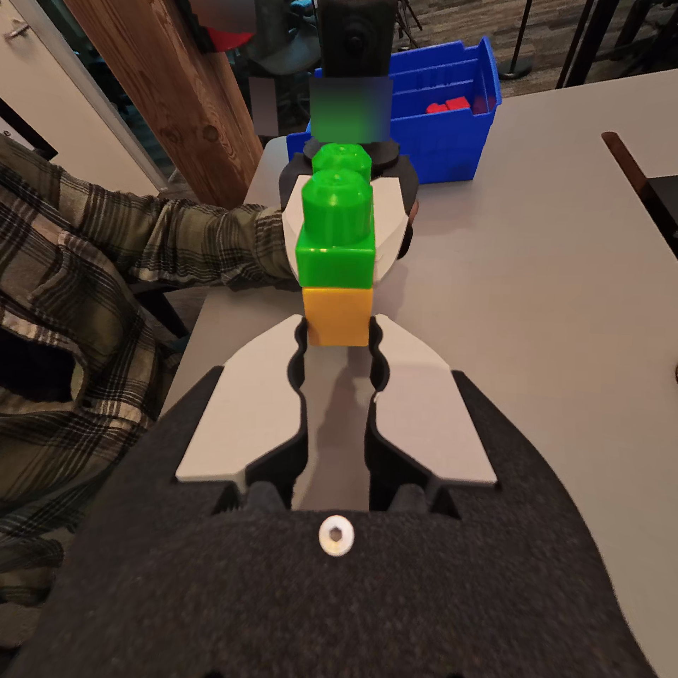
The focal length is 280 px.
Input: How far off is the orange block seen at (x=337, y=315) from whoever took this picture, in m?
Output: ~0.134 metres.
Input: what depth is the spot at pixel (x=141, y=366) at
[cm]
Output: ~41.0 centimetres.
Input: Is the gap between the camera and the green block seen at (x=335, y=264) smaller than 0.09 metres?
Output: No.
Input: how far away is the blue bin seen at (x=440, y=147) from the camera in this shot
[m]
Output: ~0.396 metres.
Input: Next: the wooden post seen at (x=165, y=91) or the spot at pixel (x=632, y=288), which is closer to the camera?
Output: The spot at pixel (x=632, y=288).
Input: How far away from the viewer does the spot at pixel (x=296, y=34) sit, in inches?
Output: ~75.2 inches.
